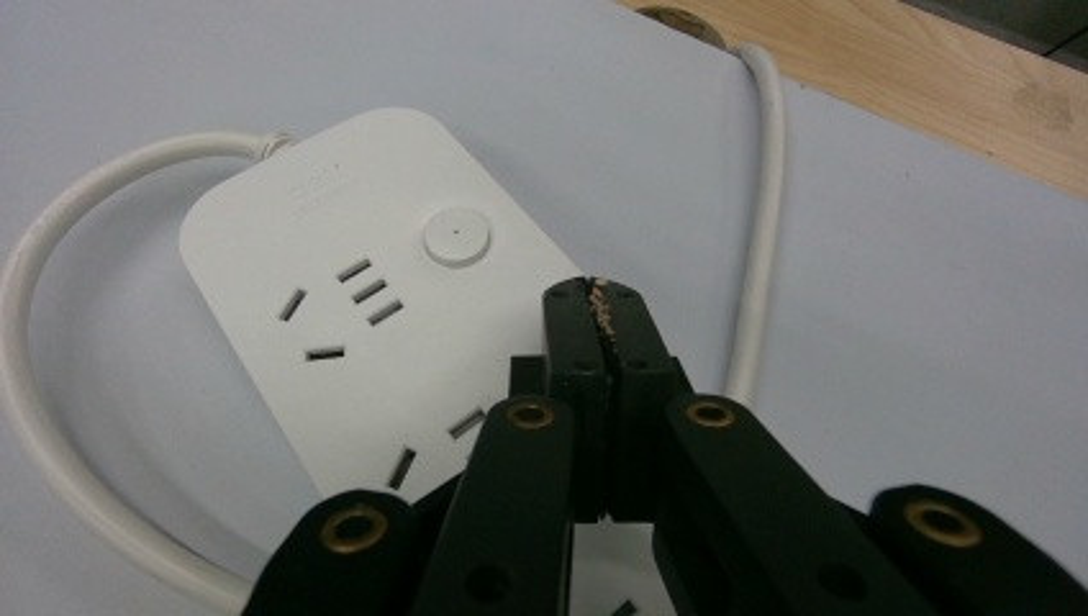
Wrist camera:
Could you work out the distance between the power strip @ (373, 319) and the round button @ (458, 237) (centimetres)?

It comes to 2.5 cm.

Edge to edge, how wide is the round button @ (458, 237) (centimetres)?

roughly 1.5 cm

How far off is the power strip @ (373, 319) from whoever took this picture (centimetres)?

Estimated at 11.3 cm.

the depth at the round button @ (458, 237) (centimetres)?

The depth is 12.0 cm.

